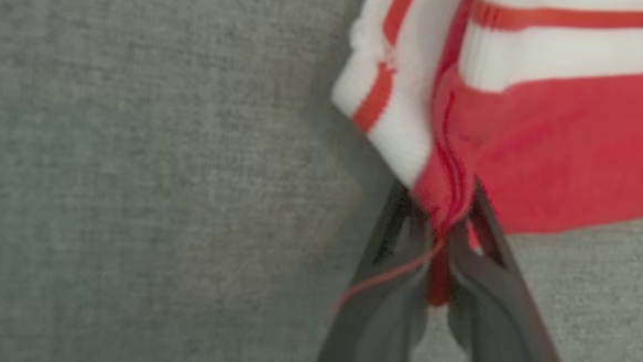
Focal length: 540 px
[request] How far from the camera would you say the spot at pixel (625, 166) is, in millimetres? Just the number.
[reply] 110
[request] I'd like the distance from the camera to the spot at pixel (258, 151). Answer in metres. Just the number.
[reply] 0.093
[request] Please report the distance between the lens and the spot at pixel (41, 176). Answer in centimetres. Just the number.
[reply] 8.7
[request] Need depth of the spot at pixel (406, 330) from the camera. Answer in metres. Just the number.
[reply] 0.073
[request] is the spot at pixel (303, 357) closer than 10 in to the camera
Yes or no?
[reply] Yes
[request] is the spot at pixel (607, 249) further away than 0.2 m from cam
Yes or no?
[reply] No
